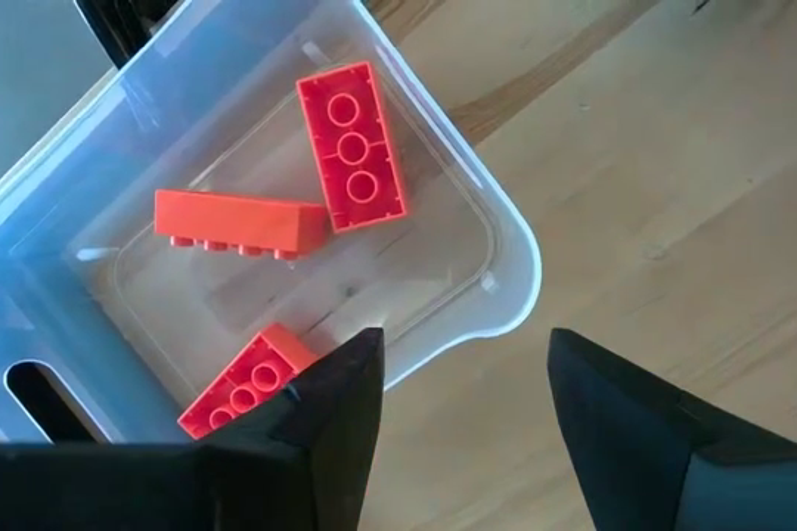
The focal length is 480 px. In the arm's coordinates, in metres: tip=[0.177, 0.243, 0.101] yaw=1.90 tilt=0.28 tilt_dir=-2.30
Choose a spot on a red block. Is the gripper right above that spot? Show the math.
Red block: at (341, 101)
Where the gripper would land: (488, 287)
Offset right in the image ~ -0.060 m
Offset up in the image ~ 0.080 m
Image right, in the arm's axes = (cos(yaw), sin(yaw)) = (cos(1.90), sin(1.90)) = (-0.323, 0.946)
Image up, in the arm's axes = (-sin(yaw), cos(yaw)) = (-0.946, -0.323)
Move = offset right * image right + offset up * image up = -0.060 * (-0.323, 0.946) + 0.080 * (-0.946, -0.323) = (-0.056, -0.083) m
Target = tip + move = (0.177, 0.243) + (-0.056, -0.083) = (0.121, 0.160) m
Distance to move = sqrt((-0.056)**2 + (-0.083)**2) = 0.100 m
Lined up (within 0.02 m)? 0.100 >= 0.02, so no
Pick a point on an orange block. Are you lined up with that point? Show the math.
Orange block: at (256, 226)
Where the gripper would land: (488, 287)
Offset right in the image ~ -0.094 m
Offset up in the image ~ 0.028 m
Image right, in the arm's axes = (cos(yaw), sin(yaw)) = (cos(1.90), sin(1.90)) = (-0.323, 0.946)
Image up, in the arm's axes = (-sin(yaw), cos(yaw)) = (-0.946, -0.323)
Move = offset right * image right + offset up * image up = -0.094 * (-0.323, 0.946) + 0.028 * (-0.946, -0.323) = (0.004, -0.098) m
Target = tip + move = (0.177, 0.243) + (0.004, -0.098) = (0.181, 0.145) m
Distance to move = sqrt(0.004**2 + (-0.098)**2) = 0.098 m
Lined up (within 0.02 m)? 0.098 >= 0.02, so no
